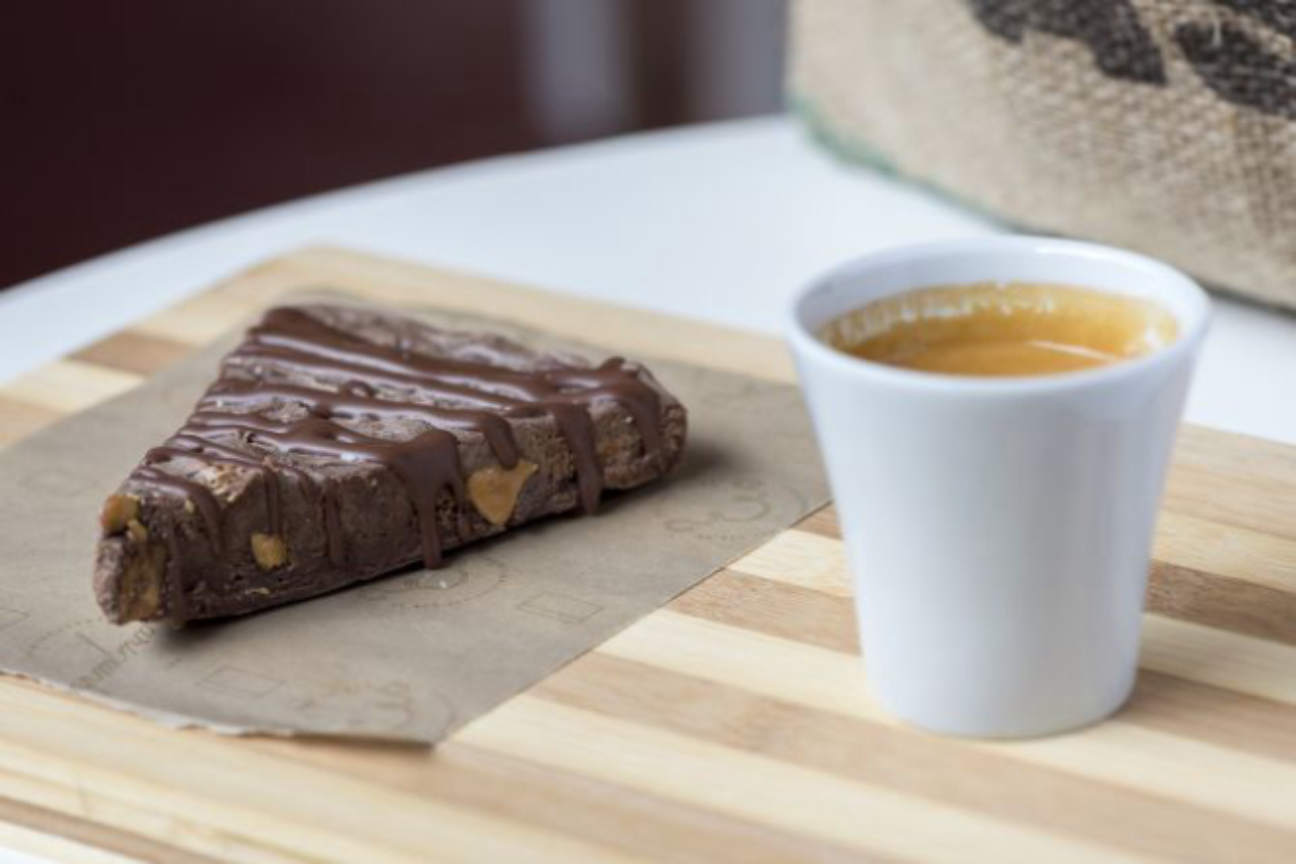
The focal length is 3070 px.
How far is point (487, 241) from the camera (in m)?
0.669
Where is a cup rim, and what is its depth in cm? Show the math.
Location: (998, 384)
Edges: (787, 318), (1210, 310)
Span in the image = sqrt((1210 - 787)^2 + (318 - 310)^2) = 423 px
Actual span ≈ 6.1 cm
Depth = focal length * actual span / span in the image = 3070 * 6.1 / 423 = 44.3 cm
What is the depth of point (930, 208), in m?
0.679
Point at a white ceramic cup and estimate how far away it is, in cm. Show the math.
Location: (998, 496)
Edges: (995, 238), (1002, 735)
Span in the image = sqrt((1002 - 995)^2 + (735 - 238)^2) = 497 px
Actual span ≈ 7.2 cm
Depth = focal length * actual span / span in the image = 3070 * 7.2 / 497 = 44.5 cm
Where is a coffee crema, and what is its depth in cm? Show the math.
Location: (1004, 330)
Edges: (820, 334), (1177, 326)
Span in the image = sqrt((1177 - 820)^2 + (334 - 326)^2) = 357 px
Actual span ≈ 5.5 cm
Depth = focal length * actual span / span in the image = 3070 * 5.5 / 357 = 47.3 cm
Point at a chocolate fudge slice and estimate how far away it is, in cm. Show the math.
Location: (365, 463)
Edges: (106, 528), (659, 386)
Span in the image = sqrt((659 - 106)^2 + (528 - 386)^2) = 571 px
Actual span ≈ 9.5 cm
Depth = focal length * actual span / span in the image = 3070 * 9.5 / 571 = 51.1 cm
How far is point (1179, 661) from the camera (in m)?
0.476
